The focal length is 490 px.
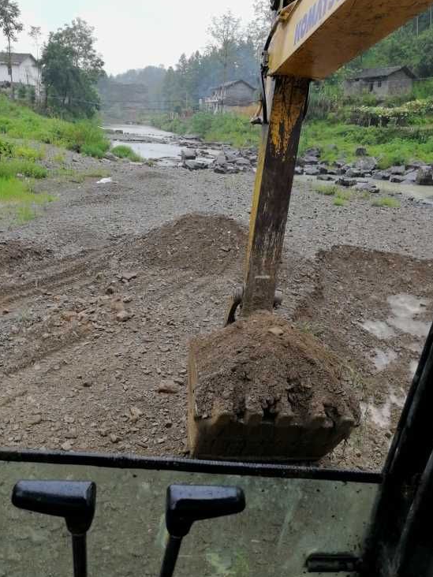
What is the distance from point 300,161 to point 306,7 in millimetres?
19500

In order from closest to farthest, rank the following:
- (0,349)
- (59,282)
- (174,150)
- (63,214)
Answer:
1. (0,349)
2. (59,282)
3. (63,214)
4. (174,150)

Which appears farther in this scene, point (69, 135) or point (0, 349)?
point (69, 135)

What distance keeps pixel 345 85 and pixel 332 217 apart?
31.9 metres

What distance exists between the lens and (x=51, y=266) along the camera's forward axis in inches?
252

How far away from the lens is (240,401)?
2.34 metres

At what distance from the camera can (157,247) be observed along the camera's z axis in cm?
678

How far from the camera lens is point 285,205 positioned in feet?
9.85

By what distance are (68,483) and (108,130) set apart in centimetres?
4732

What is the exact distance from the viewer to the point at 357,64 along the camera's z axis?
41.0m

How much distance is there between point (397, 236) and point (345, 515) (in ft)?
26.8

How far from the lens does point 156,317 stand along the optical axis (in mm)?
4806

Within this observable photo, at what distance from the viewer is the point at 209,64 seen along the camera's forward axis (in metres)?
72.3

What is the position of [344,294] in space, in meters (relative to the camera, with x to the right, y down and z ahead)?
(1.58, 0.07, 6.07)

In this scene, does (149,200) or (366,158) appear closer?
(149,200)

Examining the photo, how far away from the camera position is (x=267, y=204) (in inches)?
117

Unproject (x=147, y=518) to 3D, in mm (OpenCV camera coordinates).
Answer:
(-225, 754, 1575)

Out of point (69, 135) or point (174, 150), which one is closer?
point (69, 135)

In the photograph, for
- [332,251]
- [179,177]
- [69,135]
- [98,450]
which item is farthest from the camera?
[69,135]

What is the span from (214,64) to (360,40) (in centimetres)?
7712

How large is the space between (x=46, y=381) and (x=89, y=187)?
914 cm

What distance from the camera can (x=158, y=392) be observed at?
11.6 ft

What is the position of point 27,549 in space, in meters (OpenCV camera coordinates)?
(-0.60, 0.83, 1.52)
